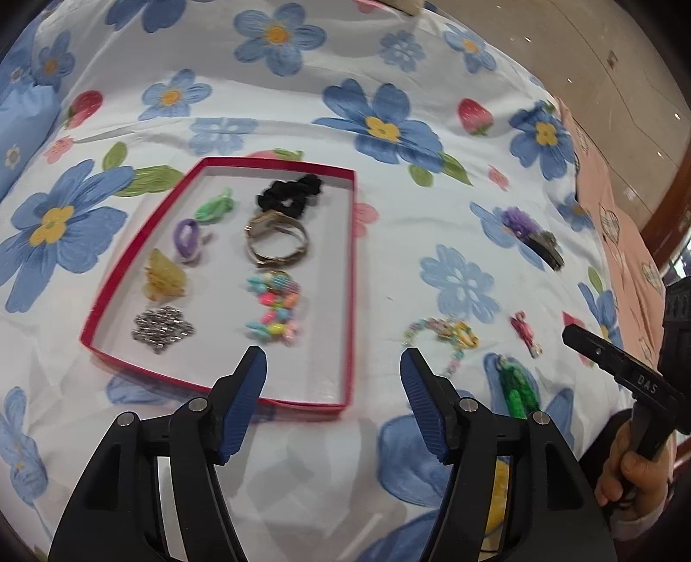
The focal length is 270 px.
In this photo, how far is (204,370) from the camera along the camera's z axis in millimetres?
171

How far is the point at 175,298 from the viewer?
0.662ft

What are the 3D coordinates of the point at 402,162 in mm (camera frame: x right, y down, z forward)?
(120, -213, 420)

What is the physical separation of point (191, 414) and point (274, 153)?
373 mm

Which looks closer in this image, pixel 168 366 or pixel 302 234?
pixel 168 366

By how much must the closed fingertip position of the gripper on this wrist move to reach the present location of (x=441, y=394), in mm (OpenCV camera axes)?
(35, 1, -54)

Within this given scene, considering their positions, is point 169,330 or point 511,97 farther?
point 511,97

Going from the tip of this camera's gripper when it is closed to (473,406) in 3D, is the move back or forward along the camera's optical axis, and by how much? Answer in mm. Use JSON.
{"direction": "back", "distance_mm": 62}

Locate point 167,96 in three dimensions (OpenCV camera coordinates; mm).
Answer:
(-313, -355, 336)

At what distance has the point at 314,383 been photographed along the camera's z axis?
180 millimetres

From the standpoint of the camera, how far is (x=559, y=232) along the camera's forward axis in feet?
1.608

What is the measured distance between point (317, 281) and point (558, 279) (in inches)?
16.71

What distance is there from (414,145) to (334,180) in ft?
0.848

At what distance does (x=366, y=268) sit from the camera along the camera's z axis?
26.0 cm

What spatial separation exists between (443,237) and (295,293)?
210 millimetres

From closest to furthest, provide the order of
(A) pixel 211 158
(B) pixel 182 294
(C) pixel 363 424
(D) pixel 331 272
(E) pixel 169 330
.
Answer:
(C) pixel 363 424
(E) pixel 169 330
(B) pixel 182 294
(D) pixel 331 272
(A) pixel 211 158

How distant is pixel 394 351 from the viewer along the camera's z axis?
20.7 cm

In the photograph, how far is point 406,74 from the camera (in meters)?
0.444

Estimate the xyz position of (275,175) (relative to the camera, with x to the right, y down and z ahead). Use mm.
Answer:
(-76, -144, 328)

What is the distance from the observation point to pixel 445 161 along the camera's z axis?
0.462 m

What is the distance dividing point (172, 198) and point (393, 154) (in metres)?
0.365

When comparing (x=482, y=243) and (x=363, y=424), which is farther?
(x=482, y=243)

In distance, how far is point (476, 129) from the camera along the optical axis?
1.728ft

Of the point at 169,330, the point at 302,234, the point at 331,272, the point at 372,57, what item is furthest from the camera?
the point at 372,57

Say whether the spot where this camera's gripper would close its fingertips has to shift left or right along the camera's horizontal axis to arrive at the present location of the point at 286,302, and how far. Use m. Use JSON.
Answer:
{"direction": "left", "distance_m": 0.036}

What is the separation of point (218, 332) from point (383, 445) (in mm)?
144

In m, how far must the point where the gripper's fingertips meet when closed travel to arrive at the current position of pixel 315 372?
0.063
